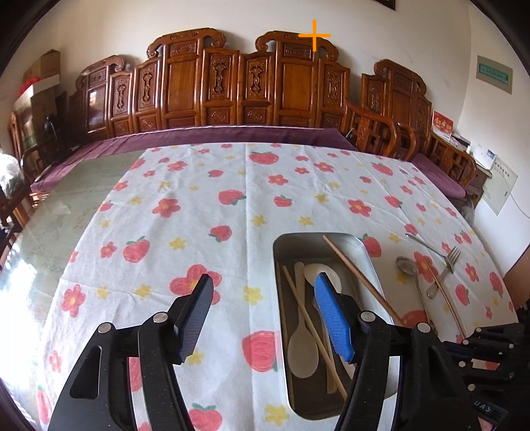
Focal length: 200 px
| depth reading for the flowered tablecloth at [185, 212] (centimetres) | 34.8 |
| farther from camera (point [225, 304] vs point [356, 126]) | point [356, 126] |
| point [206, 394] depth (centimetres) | 15.1 |
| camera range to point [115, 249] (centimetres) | 27.4 |
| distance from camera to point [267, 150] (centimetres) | 56.8 |
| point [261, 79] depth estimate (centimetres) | 99.4 |
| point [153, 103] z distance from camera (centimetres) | 98.9 |
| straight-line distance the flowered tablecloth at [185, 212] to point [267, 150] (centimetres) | 33.1 |
